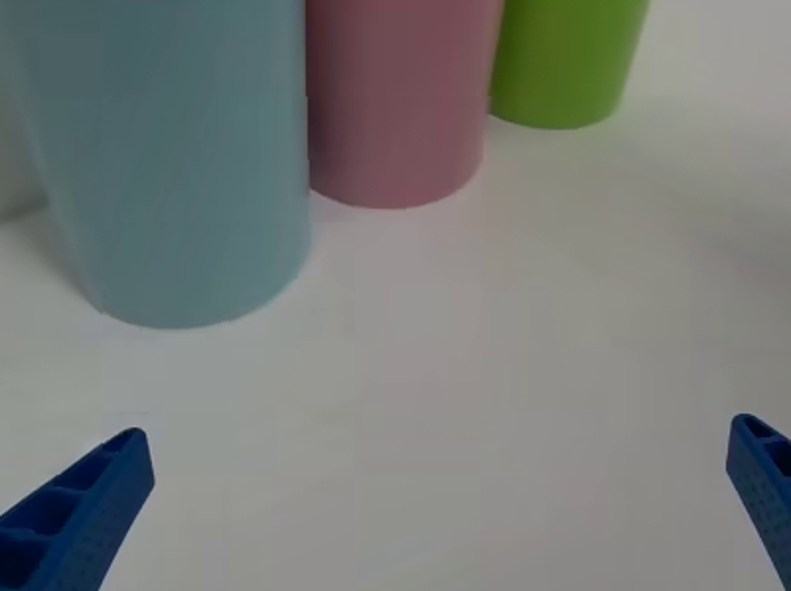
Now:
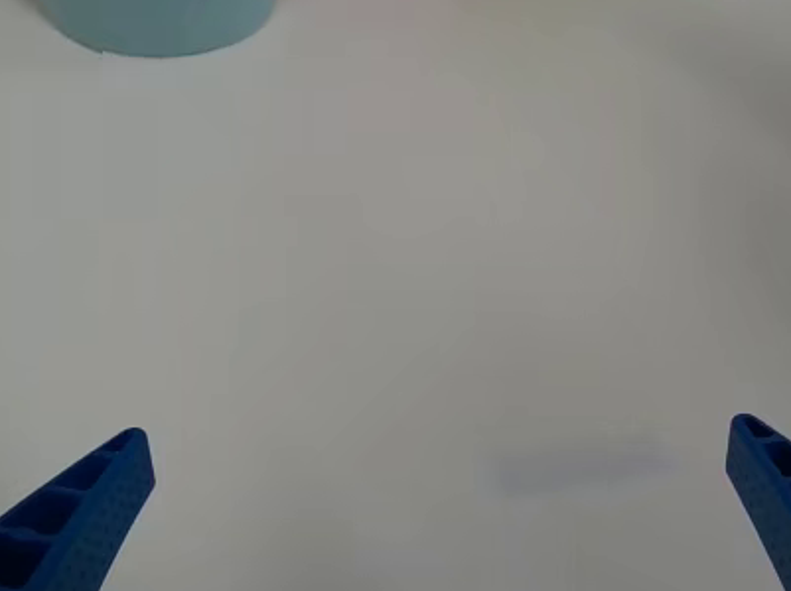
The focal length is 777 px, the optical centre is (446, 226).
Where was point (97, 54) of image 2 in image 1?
[138, 330]
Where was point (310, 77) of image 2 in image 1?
[351, 327]
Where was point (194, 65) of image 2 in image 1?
[234, 330]
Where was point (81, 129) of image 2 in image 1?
[130, 420]
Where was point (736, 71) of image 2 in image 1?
[769, 258]
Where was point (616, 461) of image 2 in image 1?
out of view
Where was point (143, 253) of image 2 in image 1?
[206, 564]
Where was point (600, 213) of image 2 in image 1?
[664, 449]
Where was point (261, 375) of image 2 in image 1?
out of view
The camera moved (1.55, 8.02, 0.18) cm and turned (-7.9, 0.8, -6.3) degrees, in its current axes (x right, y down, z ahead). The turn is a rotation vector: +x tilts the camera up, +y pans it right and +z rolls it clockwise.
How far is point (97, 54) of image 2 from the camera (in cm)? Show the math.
In image 1: (138, 330)
Lens distortion: small
Corrected for the turn = (138, 330) rotated by (7.9, -0.8, 6.3) degrees = (124, 188)
Shift in y = 188 - 54 = 134 px
Pixels from centre = 188 - 226 = -38 px
Depth = (focal length * move down - pixels from centre * move ahead) / shift = (777 * 8.02 - (-38) * 0.18) / 134 = (6231.54 - (-6.84)) / 134 = 6238.38 / 134 = 46.6 cm
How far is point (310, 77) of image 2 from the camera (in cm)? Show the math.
In image 1: (351, 327)
Lens distortion: small
Corrected for the turn = (351, 327) rotated by (7.9, -0.8, 6.3) degrees = (336, 208)
Shift in y = 208 - 77 = 131 px
Pixels from centre = 208 - 226 = -18 px
Depth = (focal length * move down - pixels from centre * move ahead) / shift = (777 * 8.02 - (-18) * 0.18) / 131 = (6231.54 - (-3.24)) / 131 = 6234.78 / 131 = 47.6 cm
